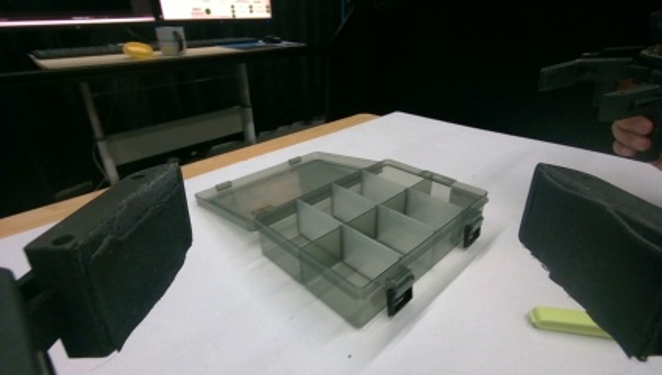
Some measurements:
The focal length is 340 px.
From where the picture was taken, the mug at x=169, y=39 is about 1269 mm away.
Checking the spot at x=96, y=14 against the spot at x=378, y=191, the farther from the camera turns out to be the spot at x=96, y=14.
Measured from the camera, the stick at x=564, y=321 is 235 mm away.
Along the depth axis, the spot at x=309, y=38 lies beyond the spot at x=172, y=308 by 2572 mm.
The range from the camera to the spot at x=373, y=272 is 283 mm.
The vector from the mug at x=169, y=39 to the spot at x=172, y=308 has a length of 1293 mm.
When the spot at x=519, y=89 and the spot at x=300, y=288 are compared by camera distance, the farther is the spot at x=519, y=89.
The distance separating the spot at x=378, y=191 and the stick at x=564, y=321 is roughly 206 mm.
